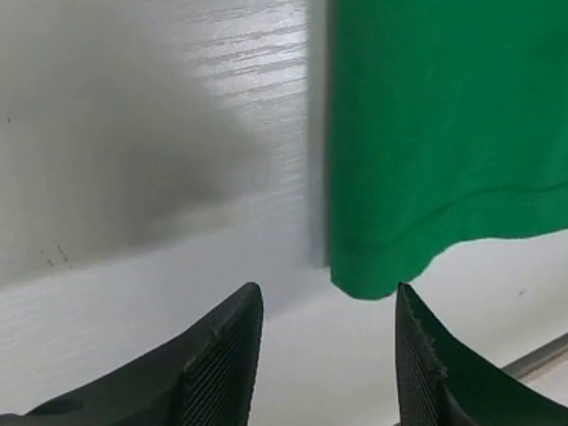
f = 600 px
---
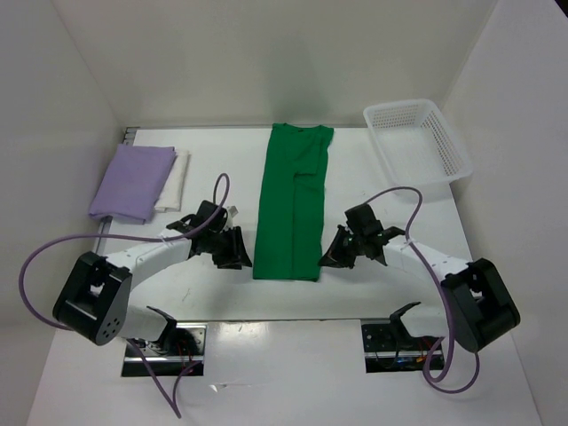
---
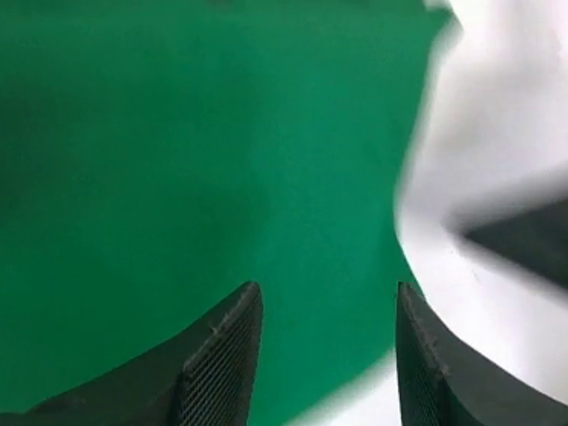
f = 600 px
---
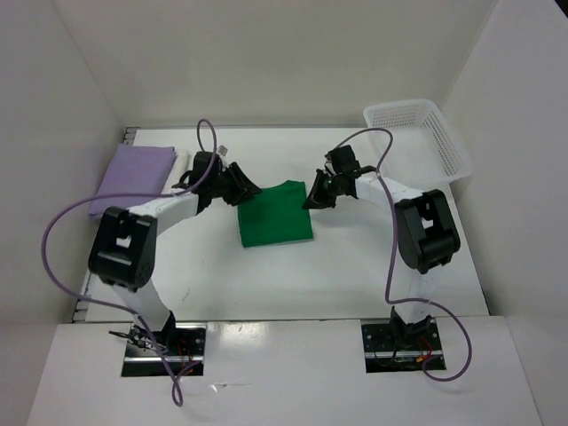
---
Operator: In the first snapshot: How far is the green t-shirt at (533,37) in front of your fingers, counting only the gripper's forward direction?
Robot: 7.5 cm
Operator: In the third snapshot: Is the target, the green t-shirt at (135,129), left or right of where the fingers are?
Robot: left
